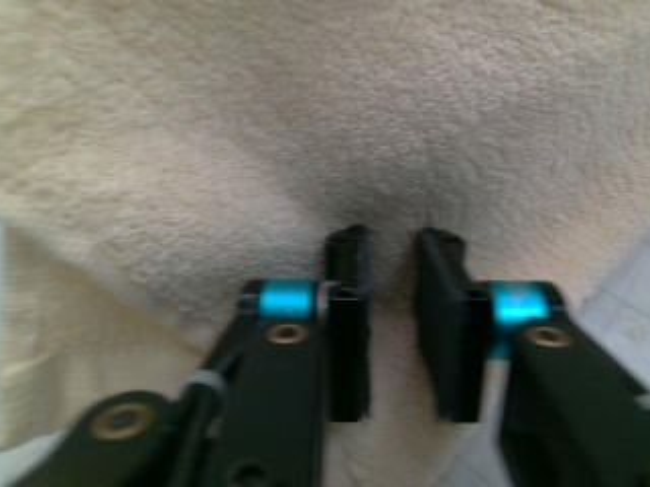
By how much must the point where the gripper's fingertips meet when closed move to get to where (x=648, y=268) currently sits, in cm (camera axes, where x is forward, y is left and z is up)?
(0.3, -7.3, 0.1)

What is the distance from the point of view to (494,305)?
0.075m

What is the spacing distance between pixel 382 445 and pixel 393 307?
3.0 cm

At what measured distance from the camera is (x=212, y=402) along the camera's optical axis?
6.3cm

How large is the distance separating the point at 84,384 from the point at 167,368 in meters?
0.019

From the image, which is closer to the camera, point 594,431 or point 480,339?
point 594,431

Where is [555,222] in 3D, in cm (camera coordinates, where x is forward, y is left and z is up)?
(10.9, -5.9, 0.5)

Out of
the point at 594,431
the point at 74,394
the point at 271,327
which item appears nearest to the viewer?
the point at 594,431

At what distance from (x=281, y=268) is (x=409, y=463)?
4.9 centimetres

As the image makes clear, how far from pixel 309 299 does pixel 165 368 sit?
1.66 inches

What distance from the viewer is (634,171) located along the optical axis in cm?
11.2

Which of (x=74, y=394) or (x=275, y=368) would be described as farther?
(x=74, y=394)

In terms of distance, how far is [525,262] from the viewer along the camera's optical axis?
0.105 meters

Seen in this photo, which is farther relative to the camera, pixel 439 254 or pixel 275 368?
pixel 439 254

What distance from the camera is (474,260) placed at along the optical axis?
10.8 centimetres

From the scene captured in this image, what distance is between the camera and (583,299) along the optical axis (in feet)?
0.361

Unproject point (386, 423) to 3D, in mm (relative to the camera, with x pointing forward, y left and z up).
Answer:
(90, -13, -37)

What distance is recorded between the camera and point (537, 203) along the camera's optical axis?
0.362 feet

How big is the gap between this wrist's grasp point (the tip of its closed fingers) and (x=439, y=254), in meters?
0.024

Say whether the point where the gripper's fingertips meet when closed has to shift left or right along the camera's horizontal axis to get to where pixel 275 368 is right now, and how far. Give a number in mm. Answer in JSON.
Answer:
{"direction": "left", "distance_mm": 23}

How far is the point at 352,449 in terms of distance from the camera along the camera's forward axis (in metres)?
0.088

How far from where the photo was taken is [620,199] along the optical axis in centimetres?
10.9

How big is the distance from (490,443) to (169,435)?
7.1 cm

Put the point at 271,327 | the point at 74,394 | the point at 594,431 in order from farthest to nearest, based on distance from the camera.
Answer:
the point at 74,394
the point at 271,327
the point at 594,431

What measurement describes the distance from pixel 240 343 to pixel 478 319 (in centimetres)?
4.1

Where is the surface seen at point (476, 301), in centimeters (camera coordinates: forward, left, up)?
(7.4, -2.6, -1.0)
